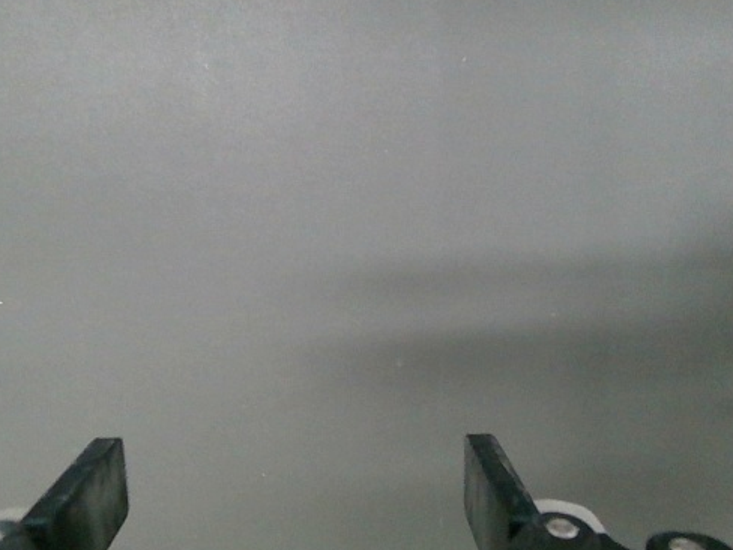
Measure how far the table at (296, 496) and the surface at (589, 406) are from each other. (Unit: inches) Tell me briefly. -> The distance from the table at (296, 496) to the surface at (589, 406) is 12.3 inches.
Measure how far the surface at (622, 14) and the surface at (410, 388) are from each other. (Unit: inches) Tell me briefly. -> The distance from the surface at (622, 14) to the surface at (410, 388) is 15.5 inches.
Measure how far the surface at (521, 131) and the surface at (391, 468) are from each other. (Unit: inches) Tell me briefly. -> The distance from the surface at (521, 131) to the surface at (391, 468) is 14.0 inches.
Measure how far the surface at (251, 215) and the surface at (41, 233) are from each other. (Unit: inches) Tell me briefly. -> The distance from the surface at (251, 215) to the surface at (41, 233) is 7.9 inches.
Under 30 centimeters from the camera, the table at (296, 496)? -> no
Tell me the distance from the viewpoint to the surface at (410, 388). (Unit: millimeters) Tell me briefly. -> The estimated depth of the surface at (410, 388) from the camera is 587 millimeters.
